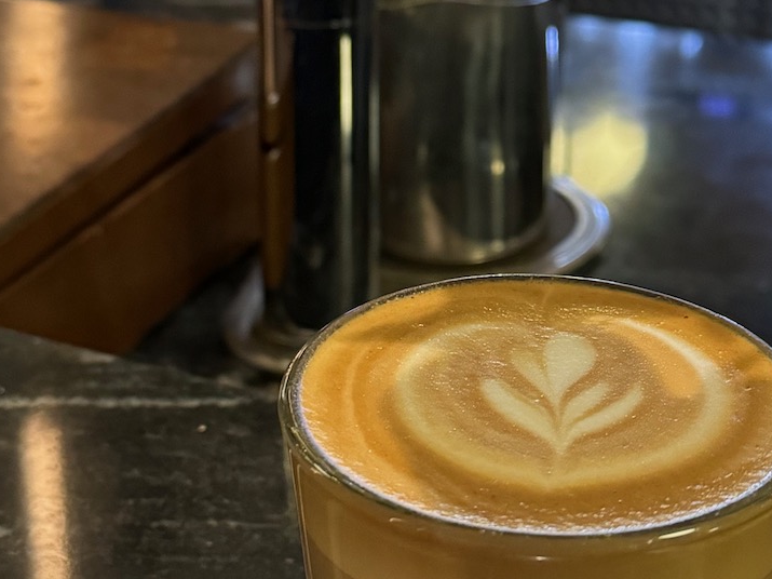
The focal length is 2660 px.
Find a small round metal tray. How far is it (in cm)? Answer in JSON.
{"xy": [542, 255], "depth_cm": 65.0}
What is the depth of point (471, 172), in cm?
63.9
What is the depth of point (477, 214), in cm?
64.2
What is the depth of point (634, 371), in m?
0.437
